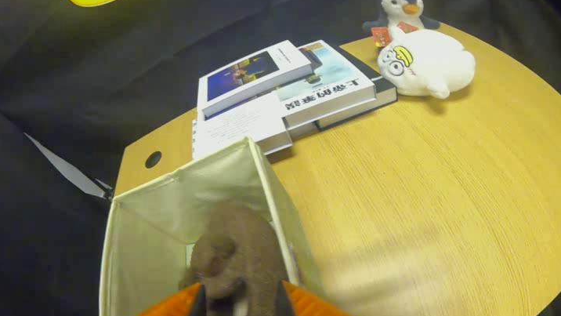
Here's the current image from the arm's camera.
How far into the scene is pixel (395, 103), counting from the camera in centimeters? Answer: 43.7
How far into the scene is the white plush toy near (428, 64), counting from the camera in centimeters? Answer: 36.2
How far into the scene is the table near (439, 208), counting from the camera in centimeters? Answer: 29.7
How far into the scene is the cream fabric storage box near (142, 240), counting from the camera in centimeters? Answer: 27.4
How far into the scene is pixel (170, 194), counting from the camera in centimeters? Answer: 28.3
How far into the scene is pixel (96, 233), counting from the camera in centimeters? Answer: 73.0
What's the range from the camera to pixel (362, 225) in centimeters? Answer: 32.5
